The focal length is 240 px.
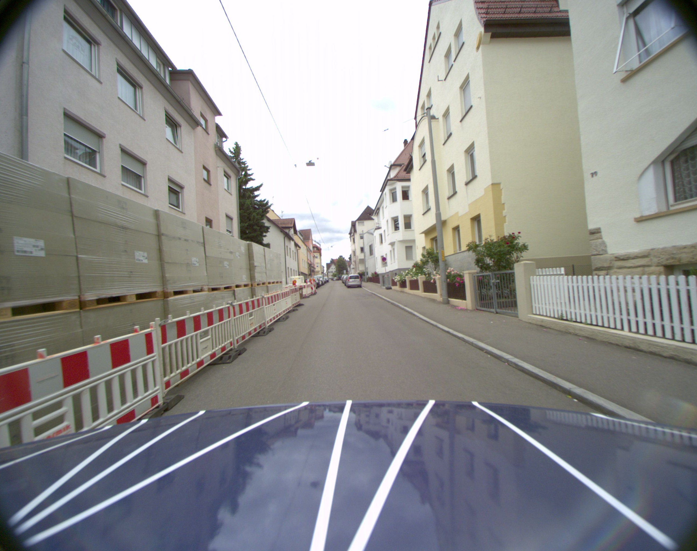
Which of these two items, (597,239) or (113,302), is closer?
(113,302)

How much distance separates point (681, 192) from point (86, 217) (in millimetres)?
9890

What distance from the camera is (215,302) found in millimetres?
5256

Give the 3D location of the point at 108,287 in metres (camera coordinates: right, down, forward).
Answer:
(-2.80, 0.10, 2.84)

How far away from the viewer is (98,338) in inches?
107

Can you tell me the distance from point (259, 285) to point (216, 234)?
8286mm

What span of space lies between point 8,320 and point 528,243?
13.1m

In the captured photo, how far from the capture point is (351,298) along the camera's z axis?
56.8 ft

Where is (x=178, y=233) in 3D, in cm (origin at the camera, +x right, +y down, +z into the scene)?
(-291, -77, 416)

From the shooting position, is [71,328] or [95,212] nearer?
[71,328]

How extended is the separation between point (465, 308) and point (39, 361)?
9570mm

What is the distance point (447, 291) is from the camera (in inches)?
402

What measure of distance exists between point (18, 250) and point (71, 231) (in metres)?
0.48

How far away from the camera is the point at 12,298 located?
199 centimetres

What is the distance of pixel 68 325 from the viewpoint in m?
2.40

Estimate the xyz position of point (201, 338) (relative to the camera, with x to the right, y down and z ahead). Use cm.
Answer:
(-256, 104, 424)

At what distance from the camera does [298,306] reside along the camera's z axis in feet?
43.1

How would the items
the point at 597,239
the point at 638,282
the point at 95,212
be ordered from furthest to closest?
the point at 597,239, the point at 638,282, the point at 95,212

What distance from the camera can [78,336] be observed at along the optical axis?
2498mm

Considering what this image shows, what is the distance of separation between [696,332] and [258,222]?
24886mm

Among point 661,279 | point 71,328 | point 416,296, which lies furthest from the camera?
point 416,296

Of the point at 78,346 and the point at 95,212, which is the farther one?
the point at 95,212

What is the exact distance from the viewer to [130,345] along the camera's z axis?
2744 millimetres
